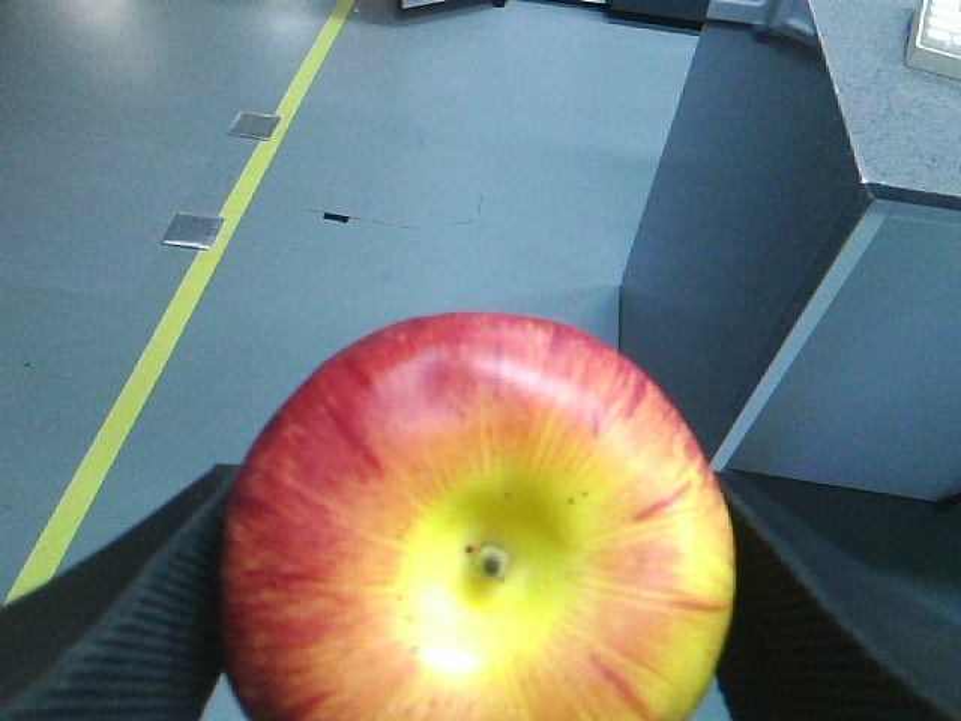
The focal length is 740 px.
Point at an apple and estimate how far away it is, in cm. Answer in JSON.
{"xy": [478, 524], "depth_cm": 10.0}
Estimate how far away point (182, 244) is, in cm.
180.8
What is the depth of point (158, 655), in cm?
8.8
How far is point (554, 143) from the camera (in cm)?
215.2
